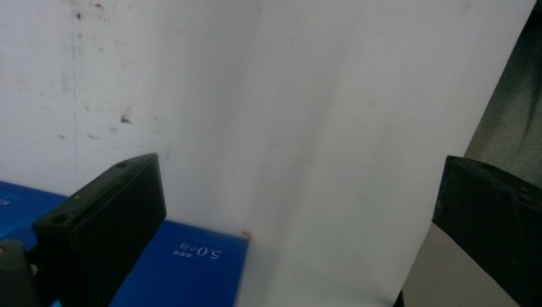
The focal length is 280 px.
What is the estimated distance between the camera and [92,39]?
0.634 ft

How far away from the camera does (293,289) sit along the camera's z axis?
9.77 inches

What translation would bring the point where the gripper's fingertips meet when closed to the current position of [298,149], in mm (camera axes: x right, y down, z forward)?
(11, -10, 95)

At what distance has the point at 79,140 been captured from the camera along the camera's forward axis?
0.218 m

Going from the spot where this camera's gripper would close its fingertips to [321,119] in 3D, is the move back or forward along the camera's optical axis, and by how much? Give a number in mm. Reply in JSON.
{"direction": "forward", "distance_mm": 87}

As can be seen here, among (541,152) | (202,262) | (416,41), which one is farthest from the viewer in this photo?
(541,152)

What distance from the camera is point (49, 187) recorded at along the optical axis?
23.4cm

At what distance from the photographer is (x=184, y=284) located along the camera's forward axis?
0.593ft

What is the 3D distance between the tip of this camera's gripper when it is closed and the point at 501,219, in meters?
0.065

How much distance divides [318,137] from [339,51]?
60 mm

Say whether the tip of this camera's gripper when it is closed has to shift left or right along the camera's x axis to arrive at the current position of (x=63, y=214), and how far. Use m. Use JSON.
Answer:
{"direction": "left", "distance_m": 0.056}

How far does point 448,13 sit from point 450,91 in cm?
4.9

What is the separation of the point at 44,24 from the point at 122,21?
0.057 meters

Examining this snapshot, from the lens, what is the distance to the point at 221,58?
0.191 m

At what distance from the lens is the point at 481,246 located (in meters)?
0.075

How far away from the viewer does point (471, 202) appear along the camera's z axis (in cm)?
7.8

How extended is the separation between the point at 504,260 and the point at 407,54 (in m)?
0.149

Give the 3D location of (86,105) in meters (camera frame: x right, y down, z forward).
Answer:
(-0.140, -0.036, 0.209)

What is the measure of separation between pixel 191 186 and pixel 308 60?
132 millimetres

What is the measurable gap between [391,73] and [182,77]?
145mm

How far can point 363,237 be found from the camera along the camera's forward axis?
22.6cm

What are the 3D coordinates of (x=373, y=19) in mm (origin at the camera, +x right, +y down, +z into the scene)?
(67, -86, 177)

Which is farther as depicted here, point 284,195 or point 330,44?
point 284,195

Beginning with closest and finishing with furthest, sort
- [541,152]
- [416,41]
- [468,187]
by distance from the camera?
[468,187] < [416,41] < [541,152]

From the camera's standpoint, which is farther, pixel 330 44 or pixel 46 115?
pixel 46 115

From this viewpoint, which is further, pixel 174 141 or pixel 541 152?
pixel 541 152

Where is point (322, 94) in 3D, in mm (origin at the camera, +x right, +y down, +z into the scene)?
(37, -41, 193)
